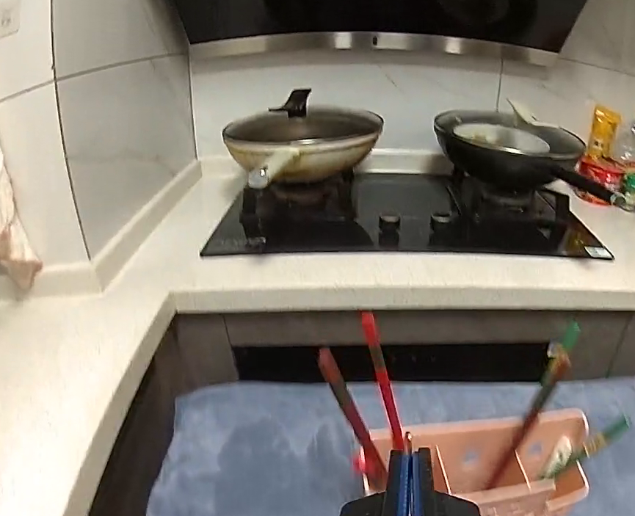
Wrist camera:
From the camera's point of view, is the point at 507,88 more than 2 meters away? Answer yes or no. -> No.
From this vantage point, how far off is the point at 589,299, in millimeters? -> 645
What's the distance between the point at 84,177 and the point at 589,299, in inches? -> 34
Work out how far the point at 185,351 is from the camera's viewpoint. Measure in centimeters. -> 76
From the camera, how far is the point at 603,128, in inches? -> 40
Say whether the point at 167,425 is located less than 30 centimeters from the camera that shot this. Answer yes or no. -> No.
